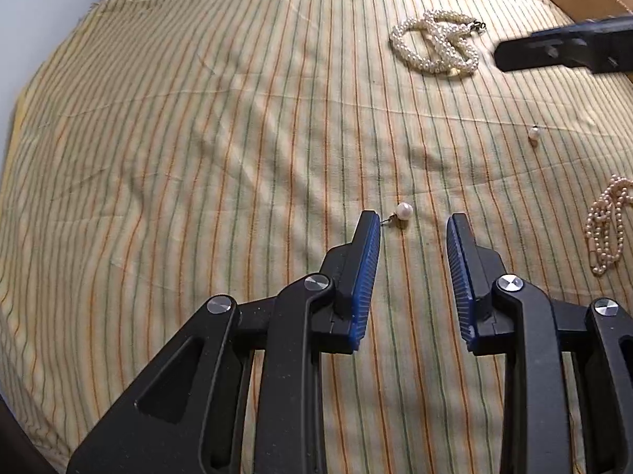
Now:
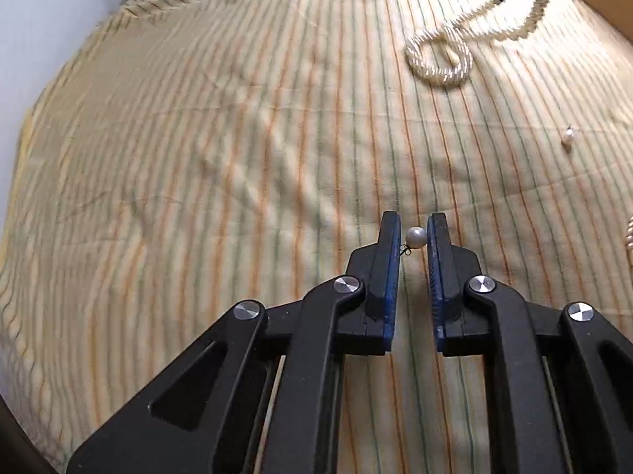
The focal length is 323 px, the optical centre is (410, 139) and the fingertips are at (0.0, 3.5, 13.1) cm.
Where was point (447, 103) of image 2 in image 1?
[425, 98]
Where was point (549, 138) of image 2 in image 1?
[517, 133]
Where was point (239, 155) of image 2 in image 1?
[235, 137]
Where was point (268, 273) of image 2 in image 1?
[262, 244]
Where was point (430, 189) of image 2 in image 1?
[408, 174]
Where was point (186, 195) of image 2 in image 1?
[184, 172]
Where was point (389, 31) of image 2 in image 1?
[375, 28]
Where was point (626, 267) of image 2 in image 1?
[584, 253]
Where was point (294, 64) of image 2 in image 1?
[286, 54]
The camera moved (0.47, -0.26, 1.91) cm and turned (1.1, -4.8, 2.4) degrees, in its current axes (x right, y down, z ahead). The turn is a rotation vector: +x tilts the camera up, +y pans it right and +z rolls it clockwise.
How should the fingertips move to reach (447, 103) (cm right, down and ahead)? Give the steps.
In image 1: (425, 98)
Lens distortion: small
With the camera's turn undone = (425, 98) rotated by (-1.1, 4.8, -2.4) degrees = (451, 103)
Parallax in x = 451 - 447 = 4 px, too small to triangulate
Depth ~ 18.8 cm
Right of the camera = (x - centre x) * depth / focal length = (447 - 410) * 18.8 / 323 = 2.2 cm
Down from the camera = (y - centre y) * depth / focal length = (103 - 139) * 18.8 / 323 = -2.1 cm
From the fingertips = (right, down, depth) - fingertips = (2.2, -2.1, 18.8) - (0.0, 3.5, 13.1) = (2.2, -5.6, 5.7) cm
Between the fingers? no
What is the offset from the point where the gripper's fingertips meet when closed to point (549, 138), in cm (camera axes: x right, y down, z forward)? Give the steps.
In image 1: (517, 133)
Lens distortion: small
With the camera's turn undone = (517, 133) rotated by (-1.1, 4.8, -2.4) degrees = (548, 134)
Parallax in y = 134 - 138 = -4 px, too small to triangulate
Depth ~ 18.0 cm
Right of the camera ~ 8.3 cm
Down from the camera ~ -0.1 cm
From the fingertips = (right, down, depth) - fingertips = (8.3, -0.1, 18.0) - (0.0, 3.5, 13.1) = (8.3, -3.6, 4.9) cm
Between the fingers? no
